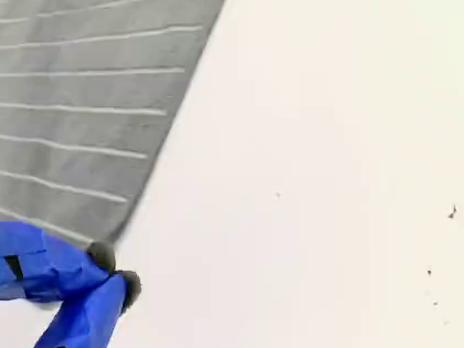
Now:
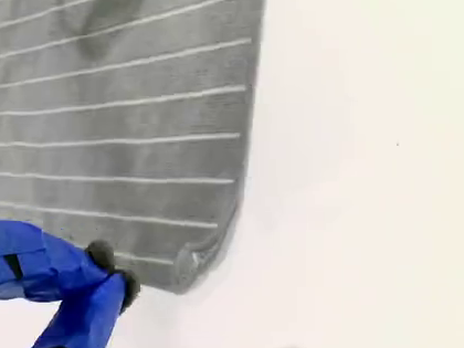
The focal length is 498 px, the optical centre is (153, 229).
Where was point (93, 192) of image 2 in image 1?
[5, 188]
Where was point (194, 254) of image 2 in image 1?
hidden
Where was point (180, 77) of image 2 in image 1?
[116, 94]
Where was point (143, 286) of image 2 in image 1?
hidden
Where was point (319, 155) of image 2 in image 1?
[208, 190]
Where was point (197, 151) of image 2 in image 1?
[106, 165]
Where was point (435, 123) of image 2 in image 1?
[318, 178]
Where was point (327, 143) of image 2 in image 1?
[219, 179]
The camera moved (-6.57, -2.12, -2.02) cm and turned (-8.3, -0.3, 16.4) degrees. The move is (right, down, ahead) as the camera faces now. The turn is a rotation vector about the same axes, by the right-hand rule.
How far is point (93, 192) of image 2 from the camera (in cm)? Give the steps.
Match in image 1: (5, 188)
Lens distortion: small
Without the rotation = (5, 188) rotated by (8.3, 0.3, -16.4) degrees = (-11, 159)
Disparity in x = -11 − 93 = -104 px
Pixels from centre = -11 − 153 = -164 px
Depth = (focal length × move right − pixels from centre × move ahead) ÷ disparity = (498 × (-6.57) − (-164) × (-2.02)) ÷ (-104) = (-3271.86 − 331.28) ÷ (-104) = -3603.14 ÷ (-104) = 34.6 cm
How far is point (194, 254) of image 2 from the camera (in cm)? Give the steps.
Match in image 1: hidden, so can't triangulate
Depth by eye ≈ 28.7 cm
